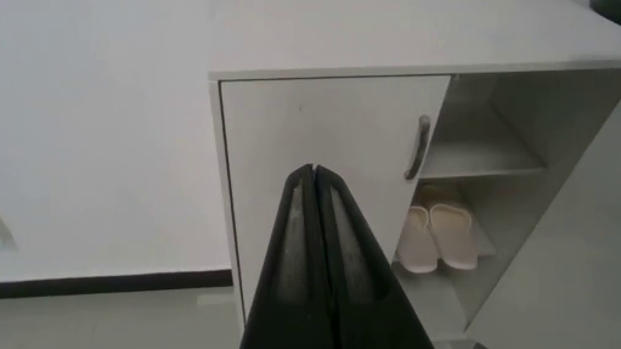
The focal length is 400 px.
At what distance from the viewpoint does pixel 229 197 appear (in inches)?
18.11

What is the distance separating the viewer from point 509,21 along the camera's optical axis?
0.504 meters

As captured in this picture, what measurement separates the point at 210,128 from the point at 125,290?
0.546m

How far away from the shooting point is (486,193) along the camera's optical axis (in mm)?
786

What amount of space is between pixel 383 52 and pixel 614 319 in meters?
0.565

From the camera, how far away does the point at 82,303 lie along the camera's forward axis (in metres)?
0.959

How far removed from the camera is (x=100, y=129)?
27.61 inches

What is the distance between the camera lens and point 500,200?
2.452ft

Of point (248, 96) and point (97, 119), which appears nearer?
point (248, 96)

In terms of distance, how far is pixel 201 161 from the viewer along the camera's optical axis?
774 millimetres

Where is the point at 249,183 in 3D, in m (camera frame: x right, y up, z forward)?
(-0.071, -0.010, 0.458)

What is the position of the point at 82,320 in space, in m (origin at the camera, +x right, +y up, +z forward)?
(-0.565, -0.360, 0.929)

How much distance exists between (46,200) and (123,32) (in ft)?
1.351

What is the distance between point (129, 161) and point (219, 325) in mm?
460

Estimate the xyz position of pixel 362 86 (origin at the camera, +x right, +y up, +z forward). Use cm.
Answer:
(5.0, 8.6, 40.8)

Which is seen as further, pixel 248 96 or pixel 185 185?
pixel 185 185

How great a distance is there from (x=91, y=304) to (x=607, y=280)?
106.3cm

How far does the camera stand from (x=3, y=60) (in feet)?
1.992

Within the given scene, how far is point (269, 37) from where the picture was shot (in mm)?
438

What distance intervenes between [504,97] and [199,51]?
1.733 ft

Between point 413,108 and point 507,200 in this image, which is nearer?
point 413,108
